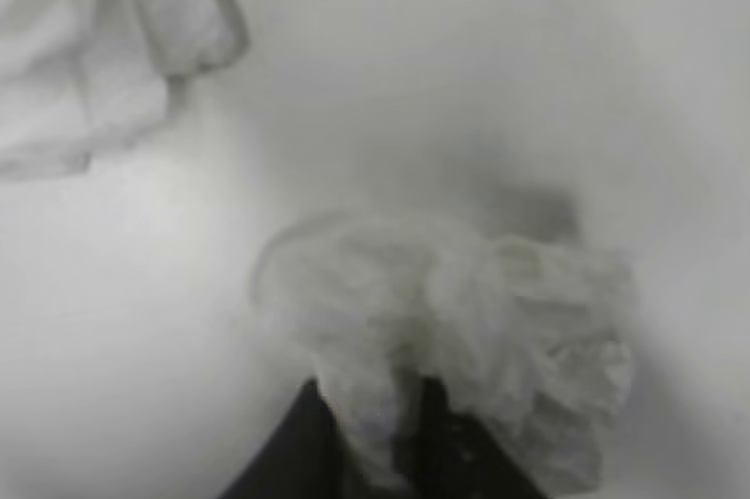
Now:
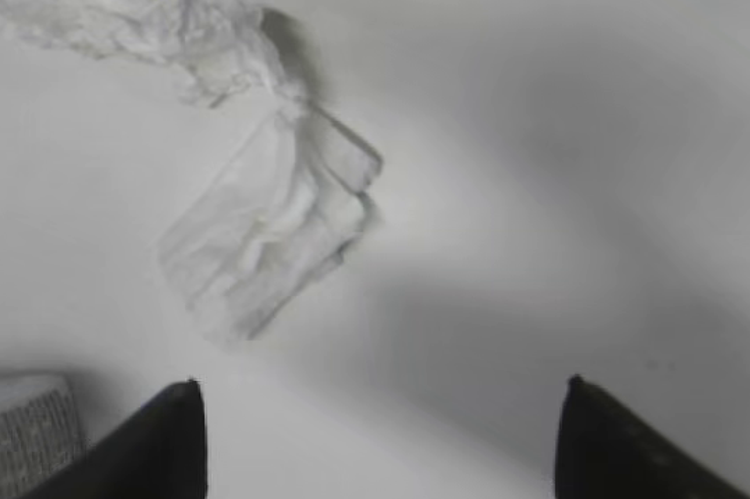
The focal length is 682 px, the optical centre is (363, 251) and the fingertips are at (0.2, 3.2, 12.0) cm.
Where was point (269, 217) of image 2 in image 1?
out of view
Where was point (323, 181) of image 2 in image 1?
[116, 18]
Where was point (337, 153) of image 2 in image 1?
out of view
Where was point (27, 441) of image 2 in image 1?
out of view
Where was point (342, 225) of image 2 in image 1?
[113, 118]
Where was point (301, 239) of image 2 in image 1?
[19, 100]
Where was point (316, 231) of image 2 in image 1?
[57, 101]
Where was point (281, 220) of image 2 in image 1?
out of view
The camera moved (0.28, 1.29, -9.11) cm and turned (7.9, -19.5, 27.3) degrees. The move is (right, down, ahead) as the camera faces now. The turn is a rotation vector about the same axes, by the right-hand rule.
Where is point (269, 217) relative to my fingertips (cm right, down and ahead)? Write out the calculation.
Match in image 1: out of view, so can't triangulate
Estimated depth ~ 19.8 cm
Right of the camera = (x - centre x) * depth / focal length = (269 - 363) * 19.8 / 682 = -2.7 cm
Down from the camera = (y - centre y) * depth / focal length = (217 - 251) * 19.8 / 682 = -1.0 cm
Offset = (right, down, depth) - fingertips = (-2.7, -1.0, 19.8) - (0.2, 3.2, 12.0) = (-2.9, -4.2, 7.8) cm
Between the fingers? no
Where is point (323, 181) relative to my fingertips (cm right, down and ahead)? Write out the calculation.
Match in image 1: (116, 18)
Lens distortion: small
With the camera's turn undone = (116, 18) rotated by (-7.9, 19.5, -27.3) degrees = (304, 202)
Disparity in y = 202 - 181 = 21 px
Pixels from centre = 202 - 251 = -49 px
Depth = (focal length * move down - pixels from centre * move ahead) / disparity = (682 * 1.29 - (-49) * (-9.11)) / 21 = (879.78 - 446.39) / 21 = 433.39 / 21 = 20.6 cm
Right of the camera = (x - centre x) * depth / focal length = (323 - 363) * 20.6 / 682 = -1.2 cm
Down from the camera = (y - centre y) * depth / focal length = (181 - 251) * 20.6 / 682 = -2.1 cm
Offset = (right, down, depth) - fingertips = (-1.2, -2.1, 20.6) - (0.2, 3.2, 12.0) = (-1.4, -5.3, 8.6) cm
Between the fingers? no
